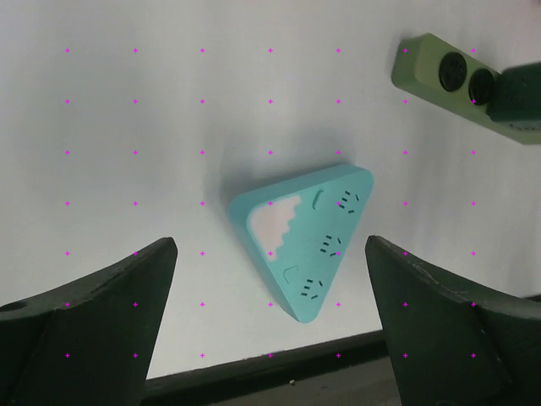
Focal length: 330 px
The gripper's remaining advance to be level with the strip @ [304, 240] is 0.069 metres.
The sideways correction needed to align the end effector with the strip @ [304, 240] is 0.028 metres to the right.
